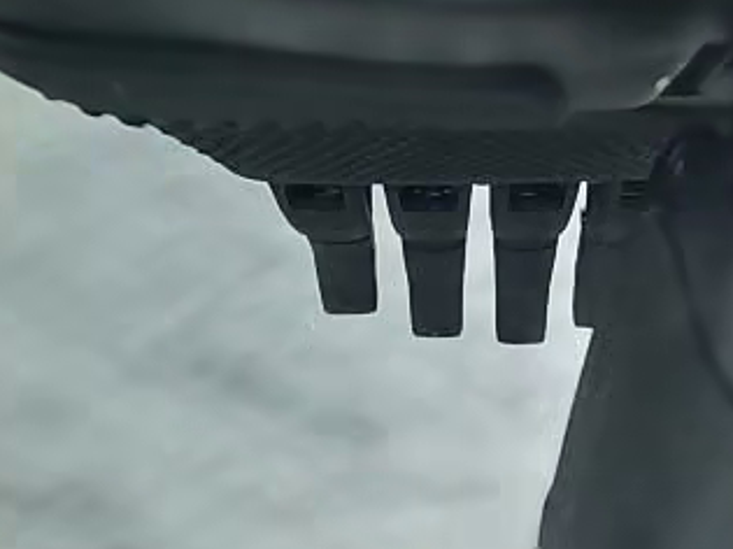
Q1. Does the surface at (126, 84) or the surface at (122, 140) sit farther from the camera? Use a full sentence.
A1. Of the surface at (126, 84) and the surface at (122, 140), the one with the larger depth is the surface at (122, 140).

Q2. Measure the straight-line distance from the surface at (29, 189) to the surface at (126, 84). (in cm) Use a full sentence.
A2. The surface at (29, 189) and the surface at (126, 84) sit about 60.0 centimeters from each other.

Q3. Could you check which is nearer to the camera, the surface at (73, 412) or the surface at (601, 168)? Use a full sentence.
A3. Measured from the camera, the closer of the surface at (73, 412) and the surface at (601, 168) is the surface at (601, 168).

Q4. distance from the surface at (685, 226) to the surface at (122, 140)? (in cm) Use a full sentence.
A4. A string stretched from the surface at (685, 226) to the surface at (122, 140) would measure 64.2 centimeters.

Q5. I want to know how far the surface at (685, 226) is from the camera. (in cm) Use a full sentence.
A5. The range from the camera to the surface at (685, 226) is 5.9 centimeters.

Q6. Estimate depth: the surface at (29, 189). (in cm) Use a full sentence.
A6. From the lens, the surface at (29, 189) is about 61.4 centimeters away.

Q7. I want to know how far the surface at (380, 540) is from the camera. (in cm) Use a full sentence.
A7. The range from the camera to the surface at (380, 540) is 62.1 centimeters.

